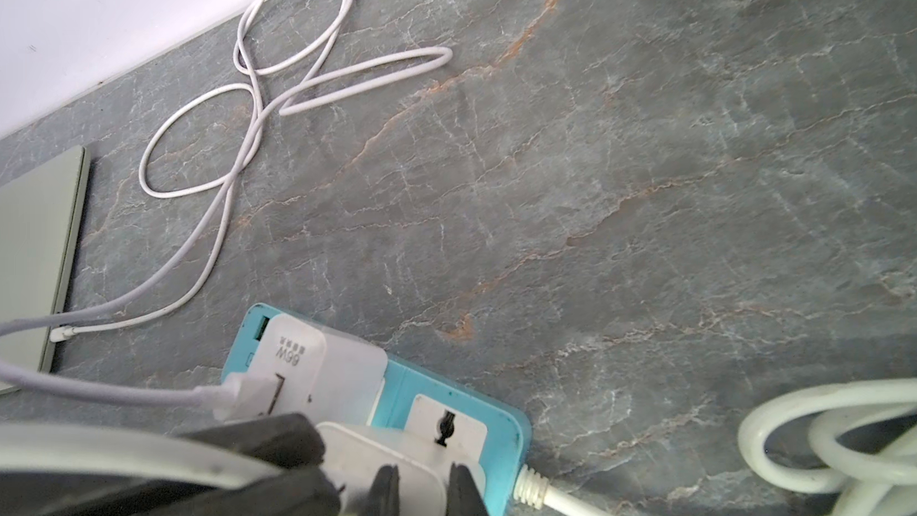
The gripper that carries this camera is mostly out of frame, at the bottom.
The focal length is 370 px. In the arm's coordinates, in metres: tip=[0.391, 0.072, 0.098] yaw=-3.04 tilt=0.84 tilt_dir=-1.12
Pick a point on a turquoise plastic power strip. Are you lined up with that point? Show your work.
Turquoise plastic power strip: at (407, 381)
Where the gripper would land, going straight down: (420, 492)
Gap right in the picture ≈ -0.025 m
Gap up in the picture ≈ 0.029 m
Picture right, in the arm's axes = (cos(yaw), sin(yaw)) = (cos(-3.04), sin(-3.04)) = (-0.995, -0.101)
Picture up, in the arm's axes = (-sin(yaw), cos(yaw)) = (0.101, -0.995)
Move = gap right × picture right + gap up × picture up = -0.025 × (-0.995, -0.101) + 0.029 × (0.101, -0.995) = (0.028, -0.026) m
Goal = tip + move = (0.391, 0.072) + (0.028, -0.026) = (0.419, 0.046) m
Length of the move = √(0.028² + (-0.026)²) = 0.038 m
Lined up (within 0.02 m)? 0.038 ≥ 0.02, so no
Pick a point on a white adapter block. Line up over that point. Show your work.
White adapter block: at (329, 369)
Where the gripper would land, going straight down: (420, 492)
Gap right in the picture ≈ -0.043 m
Gap up in the picture ≈ 0.031 m
Picture right, in the arm's axes = (cos(yaw), sin(yaw)) = (cos(-3.04), sin(-3.04)) = (-0.995, -0.101)
Picture up, in the arm's axes = (-sin(yaw), cos(yaw)) = (0.101, -0.995)
Move = gap right × picture right + gap up × picture up = -0.043 × (-0.995, -0.101) + 0.031 × (0.101, -0.995) = (0.046, -0.027) m
Goal = tip + move = (0.391, 0.072) + (0.046, -0.027) = (0.437, 0.045) m
Length of the move = √(0.046² + (-0.027)²) = 0.053 m
Already lined up (within 0.02 m)? 0.053 ≥ 0.02, so no
